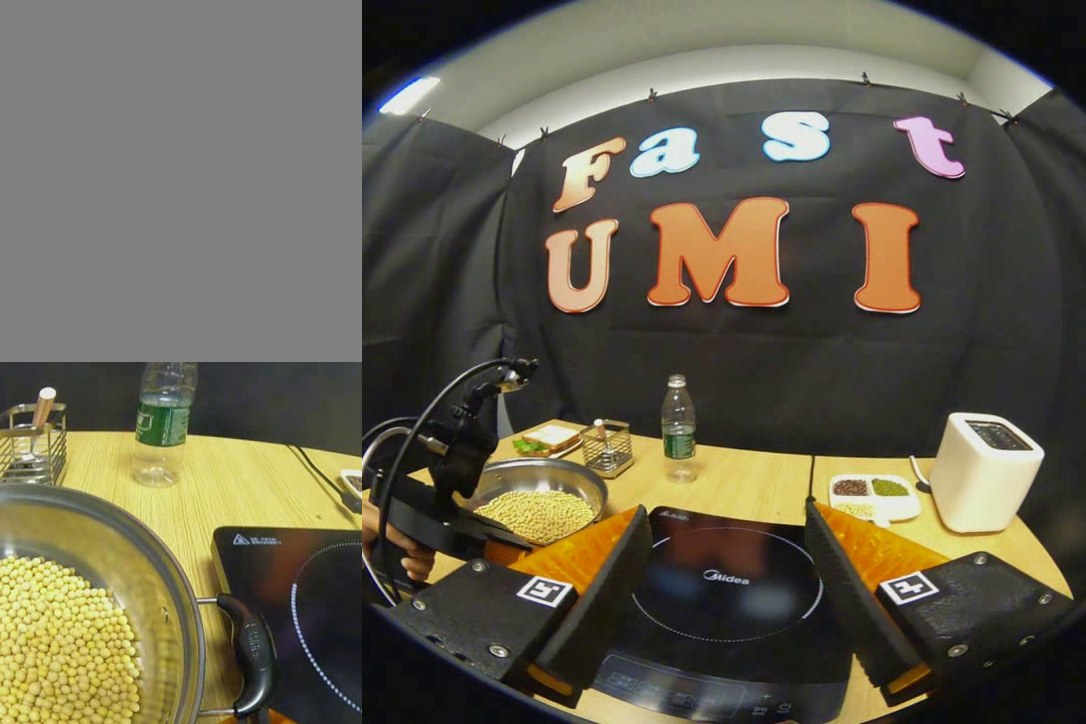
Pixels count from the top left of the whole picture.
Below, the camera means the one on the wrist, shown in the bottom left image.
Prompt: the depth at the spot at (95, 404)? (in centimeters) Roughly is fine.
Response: It's about 59 cm away.

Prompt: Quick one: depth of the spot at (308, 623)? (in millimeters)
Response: Somewhere near 187 mm.

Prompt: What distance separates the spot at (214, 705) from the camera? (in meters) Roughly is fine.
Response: Approximately 0.19 m.

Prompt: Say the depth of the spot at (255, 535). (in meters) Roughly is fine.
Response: 0.25 m from the camera.

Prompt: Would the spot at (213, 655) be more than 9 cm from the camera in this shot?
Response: yes

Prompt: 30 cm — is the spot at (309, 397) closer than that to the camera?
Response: no

